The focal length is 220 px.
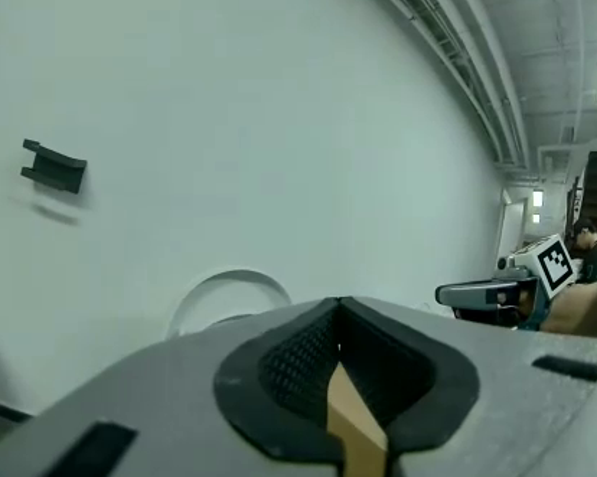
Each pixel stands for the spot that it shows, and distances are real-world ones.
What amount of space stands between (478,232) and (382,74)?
240.5cm

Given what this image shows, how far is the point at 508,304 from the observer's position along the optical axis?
0.20 m

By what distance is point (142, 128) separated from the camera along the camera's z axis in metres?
0.52

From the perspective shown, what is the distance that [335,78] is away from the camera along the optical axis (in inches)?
30.42

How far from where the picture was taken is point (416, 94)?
3.511ft

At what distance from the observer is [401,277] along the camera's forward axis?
4.387 feet

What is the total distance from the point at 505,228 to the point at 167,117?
190.38 inches

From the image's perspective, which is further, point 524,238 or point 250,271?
point 524,238

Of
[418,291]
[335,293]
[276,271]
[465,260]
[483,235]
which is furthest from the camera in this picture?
[483,235]

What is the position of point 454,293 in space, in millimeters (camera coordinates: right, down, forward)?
(196, 79, 240)

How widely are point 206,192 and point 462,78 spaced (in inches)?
77.72

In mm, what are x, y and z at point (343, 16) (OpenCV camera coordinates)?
(181, -1058, 695)

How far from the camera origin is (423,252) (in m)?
1.44

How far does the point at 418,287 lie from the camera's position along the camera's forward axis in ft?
4.96

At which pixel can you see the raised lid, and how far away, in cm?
(228, 290), 54.5 cm

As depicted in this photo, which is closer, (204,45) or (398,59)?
(204,45)

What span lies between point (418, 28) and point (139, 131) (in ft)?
5.28

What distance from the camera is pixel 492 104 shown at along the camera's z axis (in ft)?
4.05
